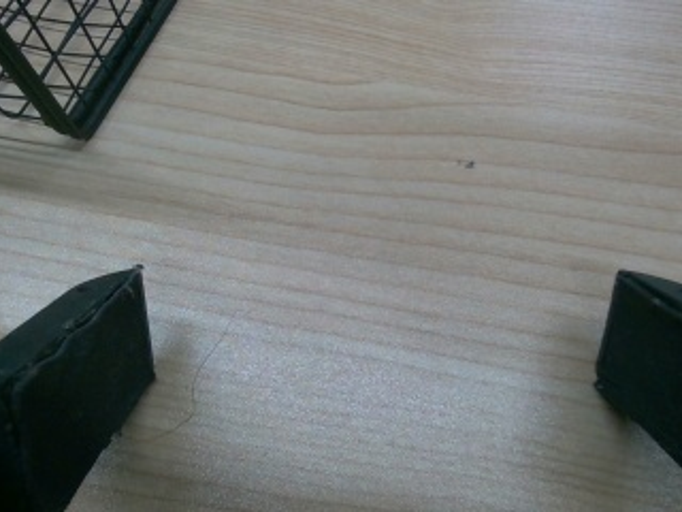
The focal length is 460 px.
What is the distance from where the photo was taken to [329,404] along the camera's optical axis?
0.093 metres

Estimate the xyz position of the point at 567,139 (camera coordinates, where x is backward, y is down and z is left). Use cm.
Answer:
(-12.4, -3.1, -6.0)

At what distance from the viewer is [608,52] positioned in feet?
0.459

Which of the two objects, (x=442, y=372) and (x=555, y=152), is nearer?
(x=442, y=372)

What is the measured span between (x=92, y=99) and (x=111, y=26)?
3.0cm

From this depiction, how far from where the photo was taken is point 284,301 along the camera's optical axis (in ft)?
0.337

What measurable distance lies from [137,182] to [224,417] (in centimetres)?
6.4

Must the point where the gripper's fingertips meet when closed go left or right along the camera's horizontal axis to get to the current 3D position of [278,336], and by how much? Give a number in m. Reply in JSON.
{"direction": "left", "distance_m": 0.020}

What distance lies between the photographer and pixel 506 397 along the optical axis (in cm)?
9.4

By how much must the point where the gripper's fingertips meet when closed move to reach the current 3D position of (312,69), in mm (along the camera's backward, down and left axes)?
(-23, -61, 15)

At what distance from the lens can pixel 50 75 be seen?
0.133 meters

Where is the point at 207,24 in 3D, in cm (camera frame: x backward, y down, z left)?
(-14.4, -7.3, 4.2)

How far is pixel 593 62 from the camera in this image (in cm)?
13.8

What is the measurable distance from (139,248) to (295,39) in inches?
3.14

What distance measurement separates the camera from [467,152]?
122 millimetres

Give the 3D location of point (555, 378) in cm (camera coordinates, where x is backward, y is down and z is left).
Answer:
(-9.6, 2.5, -4.4)

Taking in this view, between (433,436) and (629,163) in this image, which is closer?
(433,436)

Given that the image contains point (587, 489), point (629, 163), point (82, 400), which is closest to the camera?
point (82, 400)

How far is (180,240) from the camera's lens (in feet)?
0.359

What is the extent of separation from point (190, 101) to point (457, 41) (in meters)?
0.082

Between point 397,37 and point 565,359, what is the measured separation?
0.103 m

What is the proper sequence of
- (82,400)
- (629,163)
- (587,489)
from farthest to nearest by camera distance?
(629,163)
(587,489)
(82,400)

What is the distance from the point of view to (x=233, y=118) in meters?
0.127

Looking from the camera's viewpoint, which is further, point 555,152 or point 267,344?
point 555,152

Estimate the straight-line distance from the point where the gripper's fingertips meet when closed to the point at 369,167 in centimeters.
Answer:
3.0

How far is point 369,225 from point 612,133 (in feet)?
0.237

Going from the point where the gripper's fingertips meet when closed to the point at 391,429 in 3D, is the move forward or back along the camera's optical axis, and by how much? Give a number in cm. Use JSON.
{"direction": "back", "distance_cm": 2.2}
